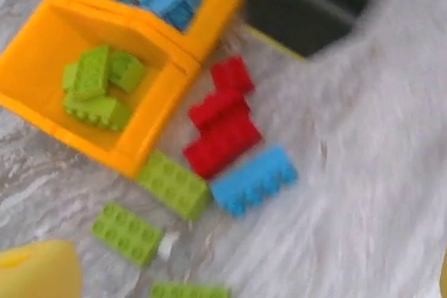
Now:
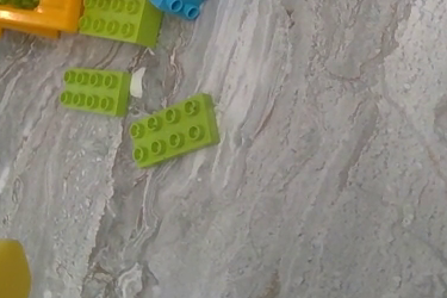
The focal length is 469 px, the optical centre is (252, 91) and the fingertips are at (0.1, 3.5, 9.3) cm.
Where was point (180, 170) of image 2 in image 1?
out of view
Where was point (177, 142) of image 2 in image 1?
out of view
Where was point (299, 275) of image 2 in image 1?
out of view
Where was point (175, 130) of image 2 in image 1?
out of view
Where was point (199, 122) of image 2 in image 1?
out of view
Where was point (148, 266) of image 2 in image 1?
out of view
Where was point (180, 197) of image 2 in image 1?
out of view
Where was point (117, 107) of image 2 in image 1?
[144, 260]
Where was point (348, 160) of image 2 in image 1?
out of view
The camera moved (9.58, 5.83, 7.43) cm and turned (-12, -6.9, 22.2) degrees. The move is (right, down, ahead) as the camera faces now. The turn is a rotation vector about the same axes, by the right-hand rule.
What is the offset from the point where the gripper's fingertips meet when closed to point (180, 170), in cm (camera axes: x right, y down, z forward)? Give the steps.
Match in image 1: out of view, so can't triangulate
Depth ≈ 30.0 cm
Right of the camera = (x - centre x) × depth / focal length = (180 - 252) × 30.0 / 469 = -4.6 cm
Down from the camera = (y - centre y) × depth / focal length = (170 - 91) × 30.0 / 469 = 5.1 cm
From the fingertips = (right, down, depth) - fingertips = (-4.6, 5.1, 30.0) - (0.1, 3.5, 9.3) = (-4.7, 1.6, 20.7) cm
Between the fingers? no
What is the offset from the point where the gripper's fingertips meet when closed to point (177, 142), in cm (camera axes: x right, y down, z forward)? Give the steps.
Match in image 1: out of view, so can't triangulate
Depth ≈ 28.7 cm
Right of the camera = (x - centre x) × depth / focal length = (177 - 252) × 28.7 / 469 = -4.6 cm
Down from the camera = (y - centre y) × depth / focal length = (142 - 91) × 28.7 / 469 = 3.1 cm
From the fingertips = (right, down, depth) - fingertips = (-4.6, 3.1, 28.7) - (0.1, 3.5, 9.3) = (-4.7, -0.4, 19.4) cm
Between the fingers? no
